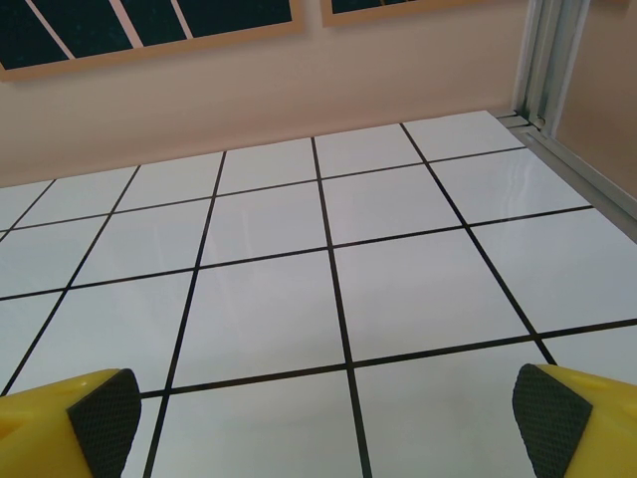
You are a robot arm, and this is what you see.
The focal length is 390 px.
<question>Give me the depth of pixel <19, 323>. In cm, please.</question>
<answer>27.0 cm</answer>
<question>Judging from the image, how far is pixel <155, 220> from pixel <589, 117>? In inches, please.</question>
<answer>16.4 in</answer>
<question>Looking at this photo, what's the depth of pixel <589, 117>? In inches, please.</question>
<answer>14.6 in</answer>
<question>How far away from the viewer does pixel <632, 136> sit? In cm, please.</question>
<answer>32.2 cm</answer>
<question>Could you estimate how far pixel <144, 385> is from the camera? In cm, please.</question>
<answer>21.8 cm</answer>
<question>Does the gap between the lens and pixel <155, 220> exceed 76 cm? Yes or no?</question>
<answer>no</answer>
